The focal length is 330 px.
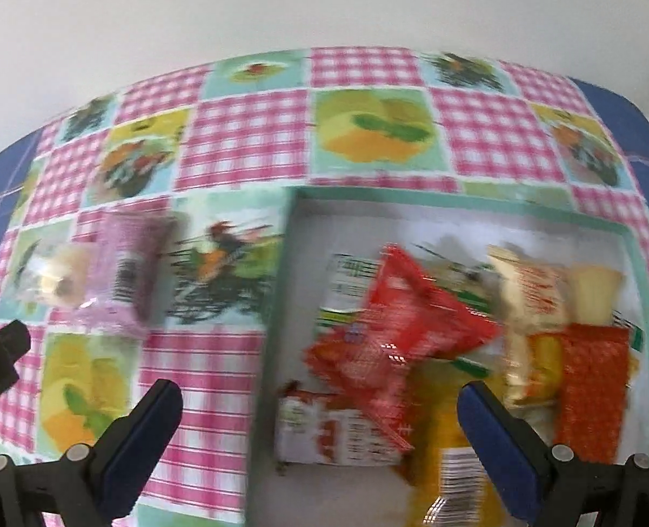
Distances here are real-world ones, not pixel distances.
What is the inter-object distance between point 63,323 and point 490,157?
41.0 centimetres

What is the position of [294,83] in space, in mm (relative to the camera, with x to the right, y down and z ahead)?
(-31, -194, 319)

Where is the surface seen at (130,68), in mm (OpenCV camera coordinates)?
(-260, -271, 339)

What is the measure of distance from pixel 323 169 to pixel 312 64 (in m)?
0.165

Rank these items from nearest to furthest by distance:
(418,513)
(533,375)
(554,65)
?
(418,513) → (533,375) → (554,65)

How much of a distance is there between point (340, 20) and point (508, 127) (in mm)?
225

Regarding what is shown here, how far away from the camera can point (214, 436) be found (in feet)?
0.601

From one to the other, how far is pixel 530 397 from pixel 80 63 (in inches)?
23.83

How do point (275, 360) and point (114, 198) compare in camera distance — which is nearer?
point (275, 360)

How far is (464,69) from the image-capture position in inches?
12.64

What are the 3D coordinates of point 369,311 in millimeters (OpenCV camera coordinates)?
(21, 22, 152)

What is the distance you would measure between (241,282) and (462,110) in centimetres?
26.6

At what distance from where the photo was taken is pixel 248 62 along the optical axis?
0.342m

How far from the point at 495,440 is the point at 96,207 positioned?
1.192ft

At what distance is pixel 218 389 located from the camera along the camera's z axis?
0.197m

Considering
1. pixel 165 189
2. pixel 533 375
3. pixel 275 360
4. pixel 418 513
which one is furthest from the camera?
pixel 165 189

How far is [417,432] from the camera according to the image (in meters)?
0.151

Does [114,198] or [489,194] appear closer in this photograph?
[489,194]

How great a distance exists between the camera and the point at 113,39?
29.6 centimetres

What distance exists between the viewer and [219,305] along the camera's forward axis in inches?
8.82

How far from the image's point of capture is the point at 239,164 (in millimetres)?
276

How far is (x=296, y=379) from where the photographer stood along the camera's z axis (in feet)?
0.635

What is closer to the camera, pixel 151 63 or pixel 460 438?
pixel 460 438
